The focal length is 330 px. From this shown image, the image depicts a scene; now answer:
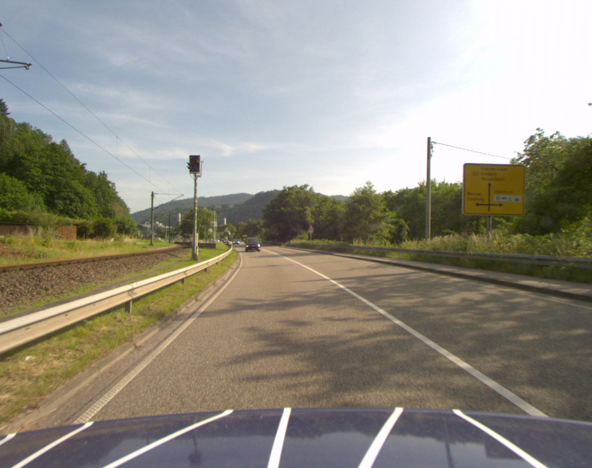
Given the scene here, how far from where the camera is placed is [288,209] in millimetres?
72023

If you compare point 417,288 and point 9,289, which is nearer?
point 9,289

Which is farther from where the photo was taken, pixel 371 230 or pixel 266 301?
pixel 371 230

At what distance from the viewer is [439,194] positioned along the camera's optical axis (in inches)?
2198

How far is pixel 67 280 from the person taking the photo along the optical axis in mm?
9703

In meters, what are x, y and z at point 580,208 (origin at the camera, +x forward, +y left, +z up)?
(17.10, -14.35, 1.26)

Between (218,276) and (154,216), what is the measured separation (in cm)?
3369

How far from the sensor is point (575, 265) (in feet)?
29.6

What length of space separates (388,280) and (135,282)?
8.41m

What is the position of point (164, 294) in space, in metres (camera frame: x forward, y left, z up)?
(8.87, 3.61, -1.67)

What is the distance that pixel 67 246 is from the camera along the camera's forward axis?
25.4m

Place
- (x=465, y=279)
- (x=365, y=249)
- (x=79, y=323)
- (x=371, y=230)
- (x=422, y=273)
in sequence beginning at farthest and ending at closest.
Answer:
(x=371, y=230) → (x=365, y=249) → (x=422, y=273) → (x=465, y=279) → (x=79, y=323)

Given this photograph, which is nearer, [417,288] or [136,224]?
[417,288]

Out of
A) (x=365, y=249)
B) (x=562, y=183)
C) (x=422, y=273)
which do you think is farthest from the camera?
(x=365, y=249)

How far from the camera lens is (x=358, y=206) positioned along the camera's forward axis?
3314 centimetres

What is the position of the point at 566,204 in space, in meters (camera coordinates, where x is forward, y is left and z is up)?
(17.35, -13.85, 1.50)

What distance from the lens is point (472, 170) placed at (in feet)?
47.9

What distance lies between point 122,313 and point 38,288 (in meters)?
3.92

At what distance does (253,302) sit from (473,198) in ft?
36.1

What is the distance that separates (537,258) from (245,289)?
938 centimetres

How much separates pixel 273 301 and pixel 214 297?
2.14m

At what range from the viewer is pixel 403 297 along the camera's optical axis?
860 centimetres

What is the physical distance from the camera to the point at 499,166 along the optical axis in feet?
48.2
